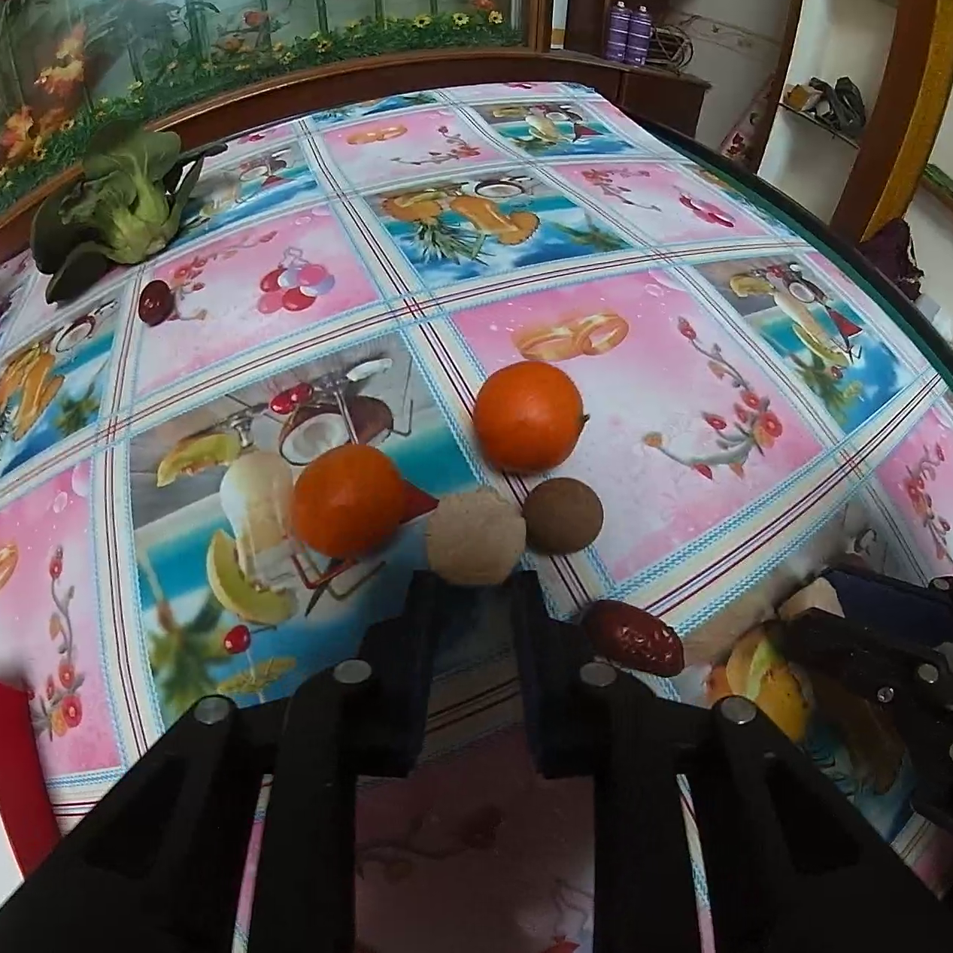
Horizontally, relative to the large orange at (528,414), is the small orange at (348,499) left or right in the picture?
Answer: Left.
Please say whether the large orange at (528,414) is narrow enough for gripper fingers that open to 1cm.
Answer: No.
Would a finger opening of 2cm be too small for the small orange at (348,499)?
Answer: Yes.
